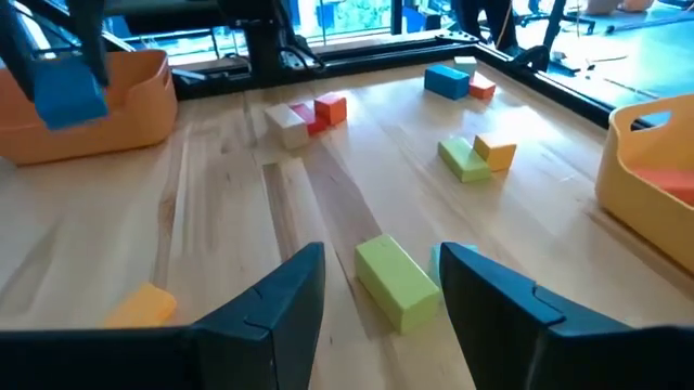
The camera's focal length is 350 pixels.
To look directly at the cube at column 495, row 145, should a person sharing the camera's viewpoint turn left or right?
Right

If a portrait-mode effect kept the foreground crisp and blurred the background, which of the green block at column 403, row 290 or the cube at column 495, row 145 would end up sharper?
The green block

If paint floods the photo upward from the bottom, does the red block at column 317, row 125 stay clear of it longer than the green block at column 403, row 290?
Yes

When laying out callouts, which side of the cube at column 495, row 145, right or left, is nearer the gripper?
Left

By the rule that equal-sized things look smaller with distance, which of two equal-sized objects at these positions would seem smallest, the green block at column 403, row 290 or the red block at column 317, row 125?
The red block

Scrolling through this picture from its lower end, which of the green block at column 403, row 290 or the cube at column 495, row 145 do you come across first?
The green block

